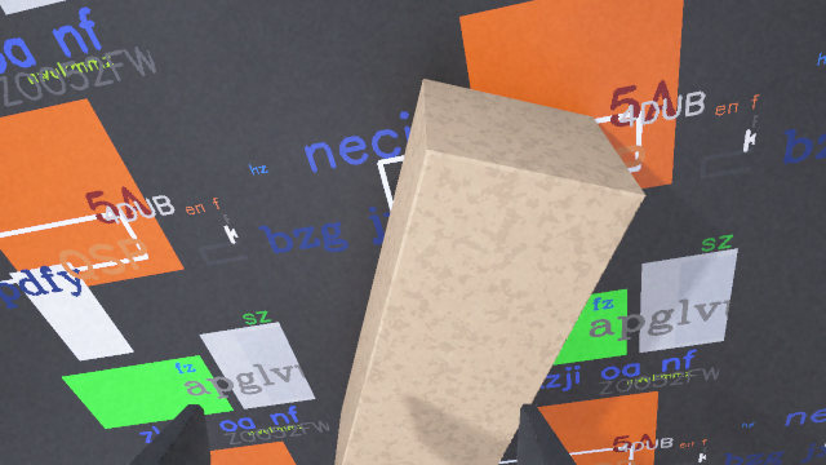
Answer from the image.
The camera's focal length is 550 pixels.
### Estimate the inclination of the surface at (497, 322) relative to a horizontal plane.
0°

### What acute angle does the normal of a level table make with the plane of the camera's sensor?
55°

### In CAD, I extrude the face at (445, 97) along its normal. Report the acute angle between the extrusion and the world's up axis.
90°

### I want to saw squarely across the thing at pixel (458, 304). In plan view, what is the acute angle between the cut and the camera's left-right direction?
13°

